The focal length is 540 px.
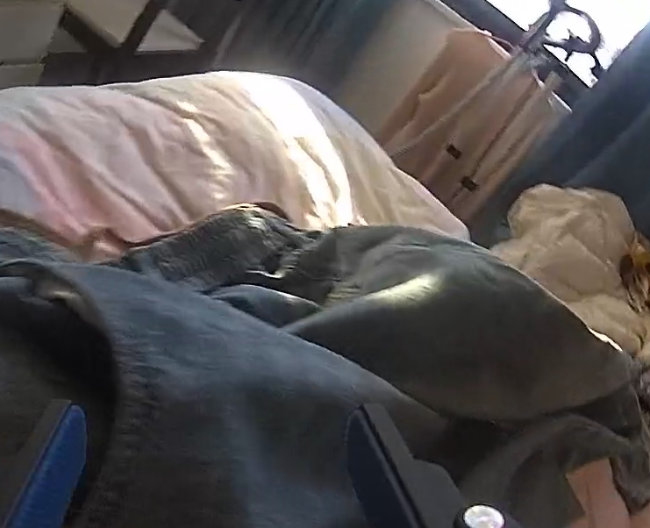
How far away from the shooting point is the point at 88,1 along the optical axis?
1.147 meters

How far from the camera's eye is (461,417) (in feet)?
1.052

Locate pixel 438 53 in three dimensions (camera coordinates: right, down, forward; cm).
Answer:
(38.1, -65.6, 158.8)

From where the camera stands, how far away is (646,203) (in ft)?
4.600

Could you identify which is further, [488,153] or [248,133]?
[488,153]

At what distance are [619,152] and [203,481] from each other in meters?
1.572

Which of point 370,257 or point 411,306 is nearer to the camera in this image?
point 411,306

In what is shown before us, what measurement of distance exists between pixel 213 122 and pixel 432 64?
1194 millimetres

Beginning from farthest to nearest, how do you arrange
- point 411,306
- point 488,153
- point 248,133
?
point 488,153 → point 248,133 → point 411,306

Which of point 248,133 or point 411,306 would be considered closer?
point 411,306

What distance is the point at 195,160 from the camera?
45.6cm

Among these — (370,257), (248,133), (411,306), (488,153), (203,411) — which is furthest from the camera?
(488,153)

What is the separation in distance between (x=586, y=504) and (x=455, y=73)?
1.273 metres

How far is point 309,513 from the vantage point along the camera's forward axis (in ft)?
0.668

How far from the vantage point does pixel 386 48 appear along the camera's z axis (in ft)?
5.530

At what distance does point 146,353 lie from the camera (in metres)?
0.180

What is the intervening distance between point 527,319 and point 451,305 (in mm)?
60

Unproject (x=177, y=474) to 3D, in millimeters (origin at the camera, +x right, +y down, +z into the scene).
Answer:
(-49, 74, 172)

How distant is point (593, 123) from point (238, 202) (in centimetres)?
132.8

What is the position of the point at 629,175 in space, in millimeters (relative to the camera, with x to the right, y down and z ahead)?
(920, -254, 1399)

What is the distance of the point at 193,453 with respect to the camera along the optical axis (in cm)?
17.6

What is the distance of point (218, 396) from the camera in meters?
0.189
